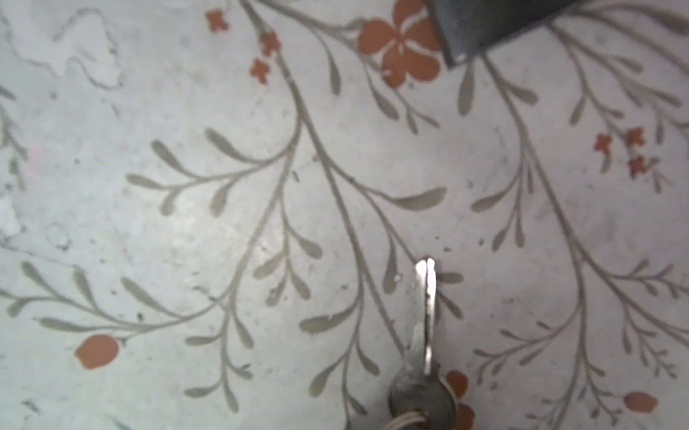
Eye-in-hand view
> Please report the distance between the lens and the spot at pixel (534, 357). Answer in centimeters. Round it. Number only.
8
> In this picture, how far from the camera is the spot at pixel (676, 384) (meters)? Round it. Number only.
0.08
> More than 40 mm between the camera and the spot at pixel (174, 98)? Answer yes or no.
Yes.
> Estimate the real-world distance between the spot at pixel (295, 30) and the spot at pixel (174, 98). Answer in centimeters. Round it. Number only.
3
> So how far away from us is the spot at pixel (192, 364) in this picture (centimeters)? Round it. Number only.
10
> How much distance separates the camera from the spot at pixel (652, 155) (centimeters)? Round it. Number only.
7
